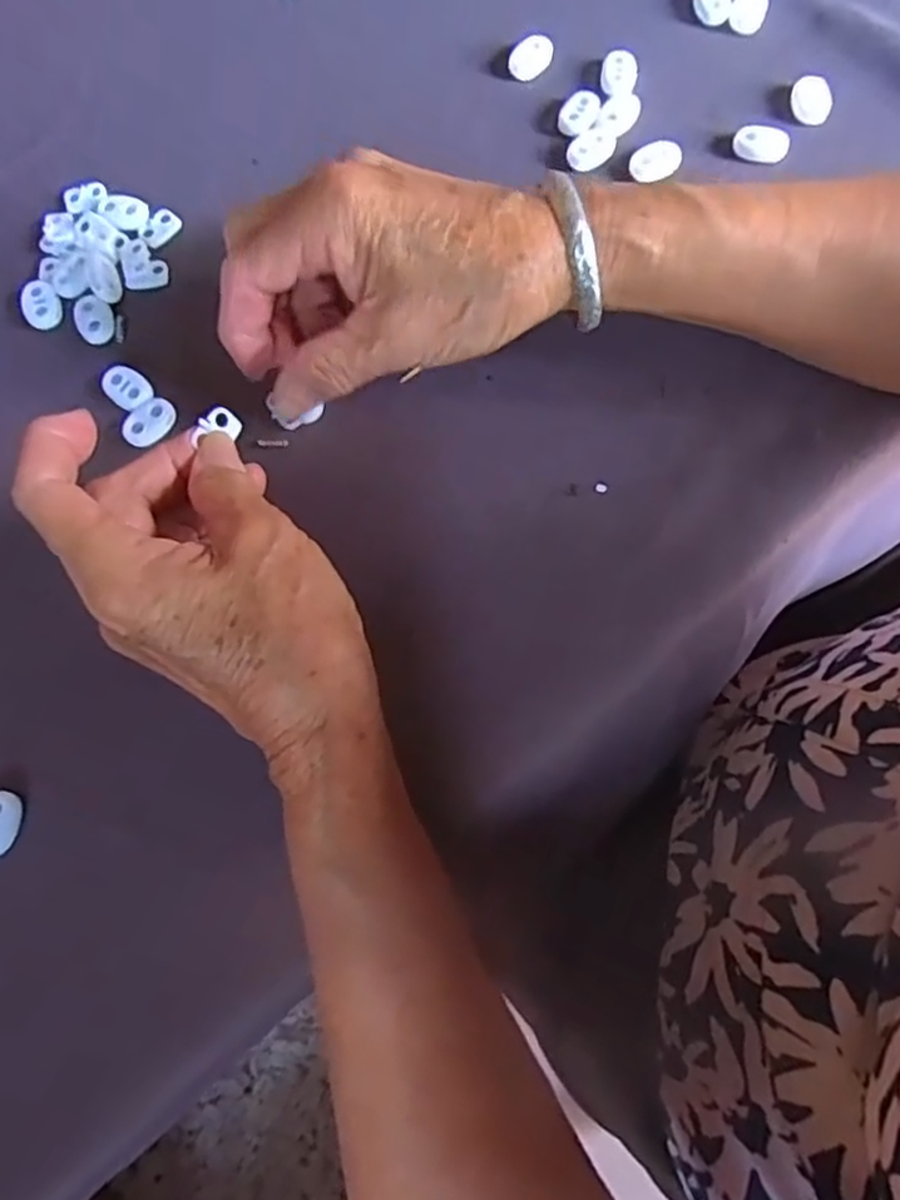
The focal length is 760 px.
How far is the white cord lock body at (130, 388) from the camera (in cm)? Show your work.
Endpoints: (107, 369), (142, 404)
Physical size ≈ 2.0 cm
Apparent size = √((142 − 107)² + (404 − 369)²) = 49 px
Distance from the camera = focal length × physical size ÷ apparent size = 760 × 2.0 ÷ 49 = 31.0 cm
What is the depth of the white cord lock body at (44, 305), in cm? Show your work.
Endpoints: (40, 279), (40, 331)
Physical size ≈ 2.2 cm
Apparent size = 331 − 279 = 52 px
Distance from the camera = focal length × physical size ÷ apparent size = 760 × 2.2 ÷ 52 = 32.2 cm
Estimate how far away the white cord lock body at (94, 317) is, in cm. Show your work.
Endpoints: (93, 294), (93, 345)
Physical size ≈ 2.2 cm
Apparent size = 345 − 294 = 51 px
Distance from the camera = focal length × physical size ÷ apparent size = 760 × 2.2 ÷ 51 = 32.8 cm
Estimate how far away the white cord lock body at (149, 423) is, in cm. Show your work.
Endpoints: (124, 441), (173, 405)
Physical size ≈ 2.4 cm
Apparent size = √((173 − 124)² + (441 − 405)²) = 61 px
Distance from the camera = focal length × physical size ÷ apparent size = 760 × 2.4 ÷ 61 = 29.9 cm
